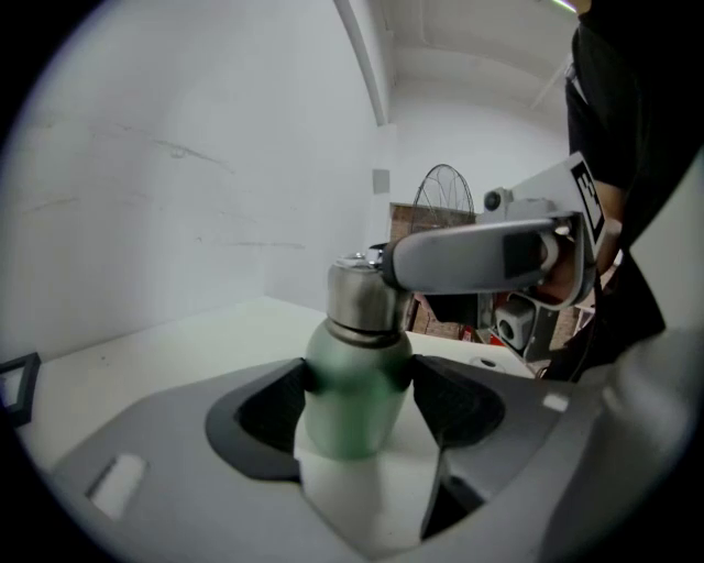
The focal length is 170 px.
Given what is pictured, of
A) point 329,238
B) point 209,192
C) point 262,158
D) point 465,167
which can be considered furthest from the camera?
point 465,167

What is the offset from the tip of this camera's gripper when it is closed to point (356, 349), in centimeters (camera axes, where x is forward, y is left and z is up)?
(-2.1, 0.6, 1.5)

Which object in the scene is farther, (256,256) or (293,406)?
(256,256)

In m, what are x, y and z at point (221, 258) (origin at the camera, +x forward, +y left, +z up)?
(0.280, 0.263, 0.043)

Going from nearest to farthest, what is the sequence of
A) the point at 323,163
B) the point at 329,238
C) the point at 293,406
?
1. the point at 293,406
2. the point at 323,163
3. the point at 329,238

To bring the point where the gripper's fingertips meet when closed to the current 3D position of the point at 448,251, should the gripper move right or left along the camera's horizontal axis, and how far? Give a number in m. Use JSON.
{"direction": "right", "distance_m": 0.026}

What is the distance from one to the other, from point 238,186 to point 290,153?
8.27 inches

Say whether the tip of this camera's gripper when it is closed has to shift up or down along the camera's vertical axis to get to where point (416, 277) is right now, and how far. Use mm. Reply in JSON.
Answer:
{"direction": "up", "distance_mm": 54}

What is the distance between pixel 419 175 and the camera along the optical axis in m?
1.274

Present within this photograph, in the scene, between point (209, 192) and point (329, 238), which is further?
point (329, 238)

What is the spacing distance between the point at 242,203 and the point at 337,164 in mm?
537

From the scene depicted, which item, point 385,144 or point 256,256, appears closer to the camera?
point 256,256

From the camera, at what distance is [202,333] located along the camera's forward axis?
198 millimetres

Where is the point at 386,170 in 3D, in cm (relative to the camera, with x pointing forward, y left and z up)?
(120.2, -27.2, 89.6)

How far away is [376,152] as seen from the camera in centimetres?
124.4

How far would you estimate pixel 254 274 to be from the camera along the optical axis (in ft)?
1.227

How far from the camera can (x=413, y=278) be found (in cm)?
6.0

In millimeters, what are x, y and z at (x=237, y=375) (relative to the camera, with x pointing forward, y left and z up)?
(73, 65, -53)

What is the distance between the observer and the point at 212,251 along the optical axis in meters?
0.258

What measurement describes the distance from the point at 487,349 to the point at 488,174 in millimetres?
1698

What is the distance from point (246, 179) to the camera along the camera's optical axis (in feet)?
0.949

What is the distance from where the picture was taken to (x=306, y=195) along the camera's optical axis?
0.510 metres

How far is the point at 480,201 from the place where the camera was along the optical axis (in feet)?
3.813

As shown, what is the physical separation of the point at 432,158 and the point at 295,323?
5.635ft

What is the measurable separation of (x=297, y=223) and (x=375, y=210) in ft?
3.499

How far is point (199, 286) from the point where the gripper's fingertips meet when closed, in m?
0.324

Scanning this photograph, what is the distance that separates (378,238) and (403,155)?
82.9 cm
